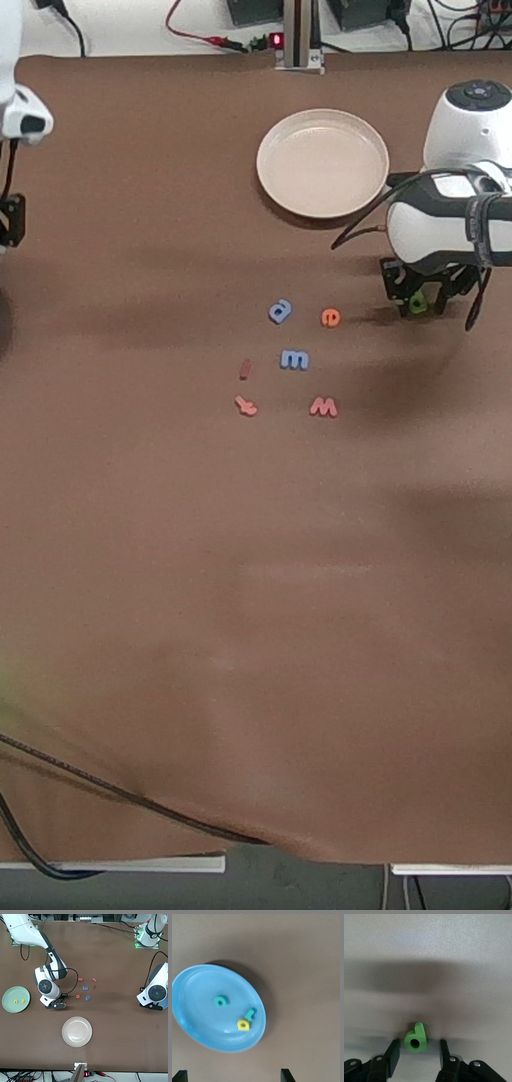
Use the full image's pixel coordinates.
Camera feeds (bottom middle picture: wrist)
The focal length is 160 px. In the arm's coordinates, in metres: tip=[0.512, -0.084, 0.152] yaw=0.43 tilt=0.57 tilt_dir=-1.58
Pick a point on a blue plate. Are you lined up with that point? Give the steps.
Blue plate: pixel (195, 995)
Going straight down, the gripper lands at: (260, 1004)
Gap right in the image ≈ -0.133 m
Gap up in the image ≈ -0.003 m
Image right, in the arm's axes = (cos(yaw), sin(yaw)) = (cos(0.43), sin(0.43)) = (0.909, 0.417)
Image up, in the arm's axes = (-sin(yaw), cos(yaw)) = (-0.417, 0.909)
Move = gap right × image right + gap up × image up = -0.133 × (0.909, 0.417) + (-0.003) × (-0.417, 0.909) = (-0.120, -0.058) m
New position = tip + move = (0.512, -0.084) + (-0.120, -0.058) = (0.392, -0.142) m
Length of the move = √((-0.120)² + (-0.058)²) = 0.133 m
Lined up (within 0.02 m)? 0.133 ≥ 0.02, so no
